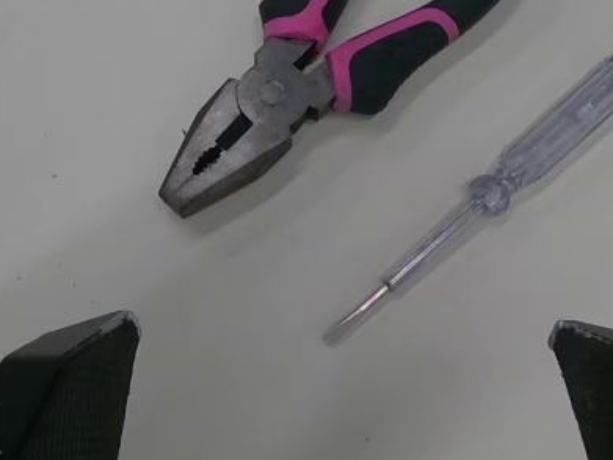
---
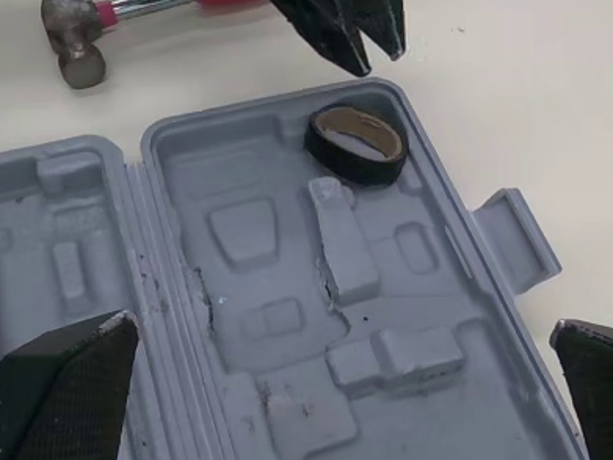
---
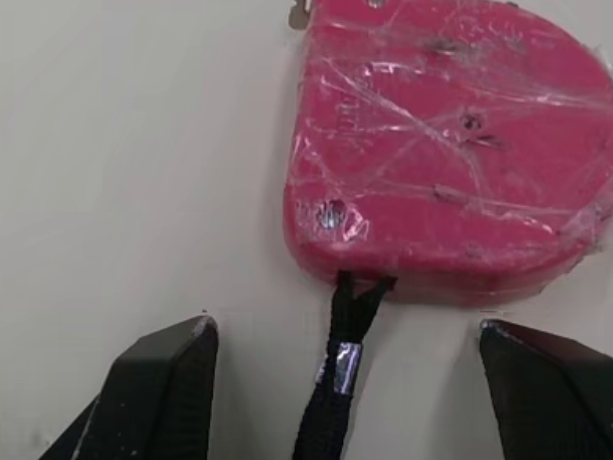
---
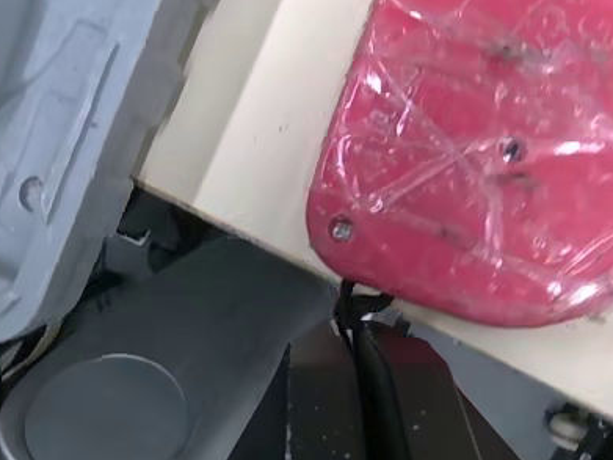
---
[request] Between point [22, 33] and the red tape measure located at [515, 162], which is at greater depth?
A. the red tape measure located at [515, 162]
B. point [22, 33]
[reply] B
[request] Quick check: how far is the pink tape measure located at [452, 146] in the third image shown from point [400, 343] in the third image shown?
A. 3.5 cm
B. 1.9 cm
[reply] A
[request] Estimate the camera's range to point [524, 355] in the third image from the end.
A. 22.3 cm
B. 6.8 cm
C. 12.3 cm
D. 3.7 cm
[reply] A
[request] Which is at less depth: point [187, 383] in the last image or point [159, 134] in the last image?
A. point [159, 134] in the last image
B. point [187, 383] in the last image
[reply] A
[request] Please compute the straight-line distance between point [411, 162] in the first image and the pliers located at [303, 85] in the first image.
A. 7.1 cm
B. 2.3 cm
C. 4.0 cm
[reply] C
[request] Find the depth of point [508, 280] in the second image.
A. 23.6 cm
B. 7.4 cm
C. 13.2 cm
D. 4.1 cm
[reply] A
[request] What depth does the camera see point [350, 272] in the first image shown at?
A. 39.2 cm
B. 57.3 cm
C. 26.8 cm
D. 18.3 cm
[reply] D
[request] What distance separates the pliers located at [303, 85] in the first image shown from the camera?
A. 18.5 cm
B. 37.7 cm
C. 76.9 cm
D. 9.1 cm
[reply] A
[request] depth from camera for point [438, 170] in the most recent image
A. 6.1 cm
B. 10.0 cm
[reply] B
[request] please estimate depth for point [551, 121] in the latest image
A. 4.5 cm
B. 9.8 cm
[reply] B
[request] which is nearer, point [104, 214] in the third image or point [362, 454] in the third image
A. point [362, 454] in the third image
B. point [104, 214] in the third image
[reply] A
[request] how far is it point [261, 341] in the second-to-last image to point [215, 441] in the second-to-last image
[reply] 1.9 cm
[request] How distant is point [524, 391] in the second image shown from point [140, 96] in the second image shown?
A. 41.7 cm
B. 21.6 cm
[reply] B
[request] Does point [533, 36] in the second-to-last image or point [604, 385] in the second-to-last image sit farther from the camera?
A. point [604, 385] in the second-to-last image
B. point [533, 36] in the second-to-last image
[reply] B
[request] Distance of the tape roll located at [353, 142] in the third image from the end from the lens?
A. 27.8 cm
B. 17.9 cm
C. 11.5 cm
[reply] A
